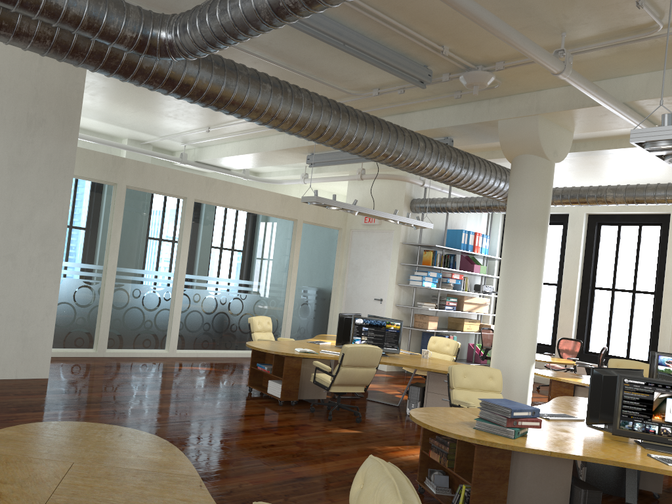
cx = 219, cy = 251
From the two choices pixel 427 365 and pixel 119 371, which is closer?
pixel 427 365

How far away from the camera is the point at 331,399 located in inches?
346

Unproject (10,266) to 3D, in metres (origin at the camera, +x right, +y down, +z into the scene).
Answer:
(-2.73, 0.18, 7.61)

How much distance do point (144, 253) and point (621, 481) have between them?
24.8ft

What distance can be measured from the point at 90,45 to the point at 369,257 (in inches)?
381

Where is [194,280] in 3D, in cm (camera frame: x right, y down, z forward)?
(-49, 55, 1131)

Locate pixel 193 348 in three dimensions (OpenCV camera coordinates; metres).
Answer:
(-0.52, 1.89, 11.37)

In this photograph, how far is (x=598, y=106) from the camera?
22.1ft

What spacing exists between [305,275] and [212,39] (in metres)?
9.40

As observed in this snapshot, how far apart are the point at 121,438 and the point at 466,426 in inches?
114

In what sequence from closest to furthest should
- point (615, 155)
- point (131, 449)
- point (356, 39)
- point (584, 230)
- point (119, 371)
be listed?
1. point (131, 449)
2. point (356, 39)
3. point (119, 371)
4. point (615, 155)
5. point (584, 230)

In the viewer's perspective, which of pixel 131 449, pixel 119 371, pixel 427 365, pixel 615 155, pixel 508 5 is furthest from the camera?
pixel 615 155

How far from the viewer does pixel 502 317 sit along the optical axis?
300 inches

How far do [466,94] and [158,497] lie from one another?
682 cm

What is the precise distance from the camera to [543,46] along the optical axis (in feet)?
19.7

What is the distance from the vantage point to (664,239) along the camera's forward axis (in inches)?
472

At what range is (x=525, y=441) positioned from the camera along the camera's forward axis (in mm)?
4418

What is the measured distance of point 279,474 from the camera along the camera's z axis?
521 centimetres

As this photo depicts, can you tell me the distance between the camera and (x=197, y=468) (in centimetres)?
513

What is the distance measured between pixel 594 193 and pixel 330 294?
5873mm

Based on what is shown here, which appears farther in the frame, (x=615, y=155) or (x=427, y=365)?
(x=615, y=155)

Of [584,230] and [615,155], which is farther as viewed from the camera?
[584,230]

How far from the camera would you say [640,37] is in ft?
18.3
